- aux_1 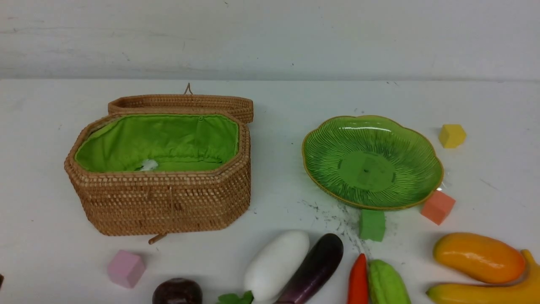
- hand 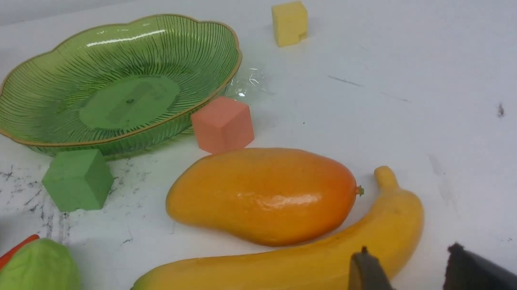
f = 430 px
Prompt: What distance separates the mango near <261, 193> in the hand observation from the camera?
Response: 0.257 meters.

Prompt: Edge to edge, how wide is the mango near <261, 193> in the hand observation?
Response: 0.065 meters.

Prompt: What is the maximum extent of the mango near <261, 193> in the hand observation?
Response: 0.109 meters.

